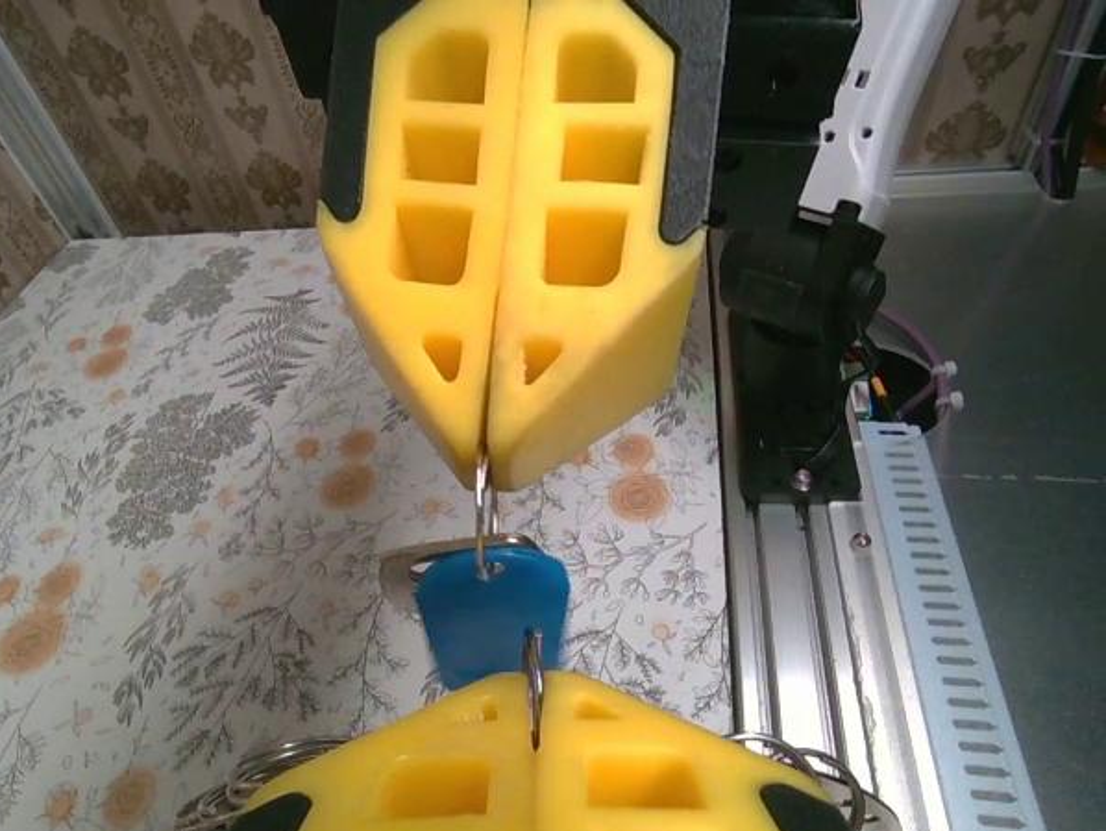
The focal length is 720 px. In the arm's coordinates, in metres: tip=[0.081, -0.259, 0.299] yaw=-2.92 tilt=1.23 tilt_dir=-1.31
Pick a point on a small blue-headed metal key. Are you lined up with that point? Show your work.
Small blue-headed metal key: pixel (492, 620)
Going straight down, the gripper lands: below the image
Error right in the image ~ -0.005 m
Error up in the image ~ 0.013 m
Image right, in the arm's axes = (cos(yaw), sin(yaw)) = (cos(-2.92), sin(-2.92)) = (-0.976, -0.220)
Image up, in the arm's axes = (-sin(yaw), cos(yaw)) = (0.220, -0.976)
Move = error right * image right + error up * image up = -0.005 * (-0.976, -0.220) + 0.013 * (0.220, -0.976) = (0.008, -0.012) m
Target = tip + move = (0.081, -0.259) + (0.008, -0.012) = (0.089, -0.271) m
Distance to move = sqrt(0.008**2 + (-0.012)**2) = 0.014 m
Lined up (within 0.02 m)? 0.014 < 0.02, so yes
